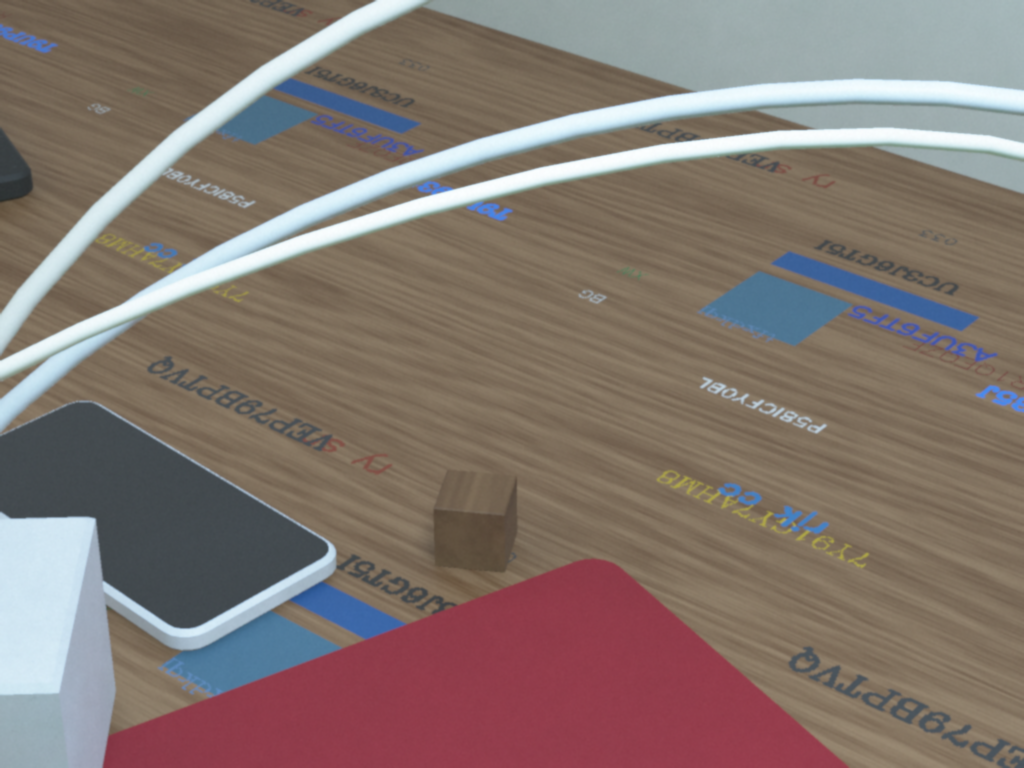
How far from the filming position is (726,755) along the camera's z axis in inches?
27.14

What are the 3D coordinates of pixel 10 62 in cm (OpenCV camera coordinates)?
(-24.2, -15.5, 113.4)

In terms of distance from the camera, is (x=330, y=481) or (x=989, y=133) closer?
(x=330, y=481)

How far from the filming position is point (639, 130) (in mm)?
1063

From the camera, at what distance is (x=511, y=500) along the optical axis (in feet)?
2.53

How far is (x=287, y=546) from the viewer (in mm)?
769

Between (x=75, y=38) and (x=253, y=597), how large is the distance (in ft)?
1.63

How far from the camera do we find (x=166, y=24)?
117.4 centimetres

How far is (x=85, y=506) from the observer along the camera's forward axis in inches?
31.11

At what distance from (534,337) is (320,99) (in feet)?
0.80

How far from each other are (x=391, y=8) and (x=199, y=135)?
0.06 m

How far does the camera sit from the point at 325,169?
1.03m

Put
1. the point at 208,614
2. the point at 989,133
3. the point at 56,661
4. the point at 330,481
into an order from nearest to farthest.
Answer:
the point at 56,661, the point at 208,614, the point at 330,481, the point at 989,133

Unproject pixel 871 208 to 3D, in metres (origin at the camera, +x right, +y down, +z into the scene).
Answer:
(0.152, -0.074, 0.994)

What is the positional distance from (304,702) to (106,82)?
48.5 centimetres

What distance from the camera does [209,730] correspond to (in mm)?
701

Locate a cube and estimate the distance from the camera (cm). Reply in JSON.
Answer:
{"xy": [475, 521], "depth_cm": 76.1}

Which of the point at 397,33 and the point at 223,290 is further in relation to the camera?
the point at 397,33
